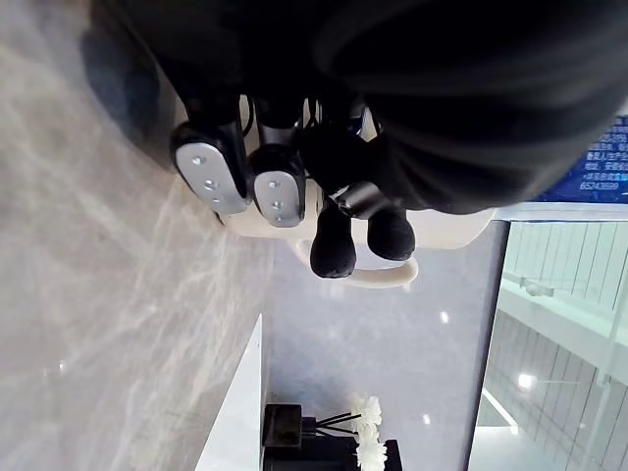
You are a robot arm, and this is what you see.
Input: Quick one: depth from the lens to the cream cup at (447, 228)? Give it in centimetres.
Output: about 15.9cm
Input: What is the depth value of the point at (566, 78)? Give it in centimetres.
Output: about 4.0cm
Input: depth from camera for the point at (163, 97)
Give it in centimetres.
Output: about 9.3cm
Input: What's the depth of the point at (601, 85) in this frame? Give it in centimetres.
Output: about 4.0cm
